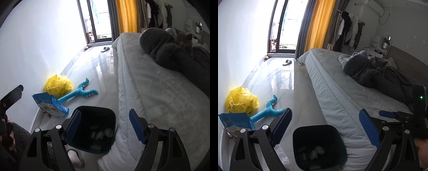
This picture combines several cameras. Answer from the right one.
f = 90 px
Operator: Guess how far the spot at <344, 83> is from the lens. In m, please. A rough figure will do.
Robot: 0.51m
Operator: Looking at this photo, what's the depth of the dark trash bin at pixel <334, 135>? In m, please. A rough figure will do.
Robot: 0.40m
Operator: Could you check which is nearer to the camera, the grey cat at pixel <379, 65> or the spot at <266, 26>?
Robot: the grey cat at pixel <379, 65>
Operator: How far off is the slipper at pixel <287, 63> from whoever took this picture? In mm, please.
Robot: 1630mm
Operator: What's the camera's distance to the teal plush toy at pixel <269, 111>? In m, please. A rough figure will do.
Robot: 0.64m
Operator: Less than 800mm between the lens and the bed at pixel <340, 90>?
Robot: yep
